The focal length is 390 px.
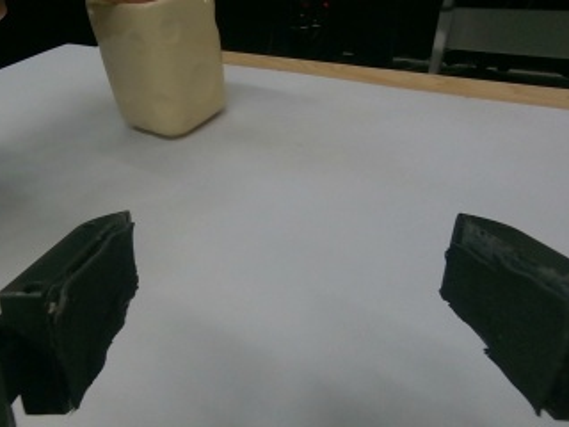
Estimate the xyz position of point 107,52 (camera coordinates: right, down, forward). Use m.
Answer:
(-0.147, -0.134, 0.308)

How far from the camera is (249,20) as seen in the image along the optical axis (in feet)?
5.082

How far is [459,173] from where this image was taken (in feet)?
0.929

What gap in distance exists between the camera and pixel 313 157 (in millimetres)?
307

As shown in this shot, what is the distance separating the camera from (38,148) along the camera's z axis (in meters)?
0.341

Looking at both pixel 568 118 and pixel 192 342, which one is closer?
pixel 192 342

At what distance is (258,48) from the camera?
1.613 m

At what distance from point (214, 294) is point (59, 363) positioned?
0.147m

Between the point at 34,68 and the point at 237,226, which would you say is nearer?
the point at 237,226

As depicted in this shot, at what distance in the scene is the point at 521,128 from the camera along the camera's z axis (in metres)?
0.326

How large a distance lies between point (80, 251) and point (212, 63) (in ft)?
0.985

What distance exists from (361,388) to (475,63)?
176.7 centimetres

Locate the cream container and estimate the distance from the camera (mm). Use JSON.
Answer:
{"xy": [164, 68], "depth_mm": 297}

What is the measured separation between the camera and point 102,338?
0.074m

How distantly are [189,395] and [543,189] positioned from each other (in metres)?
0.250

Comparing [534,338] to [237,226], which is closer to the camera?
[534,338]

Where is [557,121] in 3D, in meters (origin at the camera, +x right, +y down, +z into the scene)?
(0.220, -0.074, 0.332)

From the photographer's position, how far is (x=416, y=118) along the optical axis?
34.8 cm
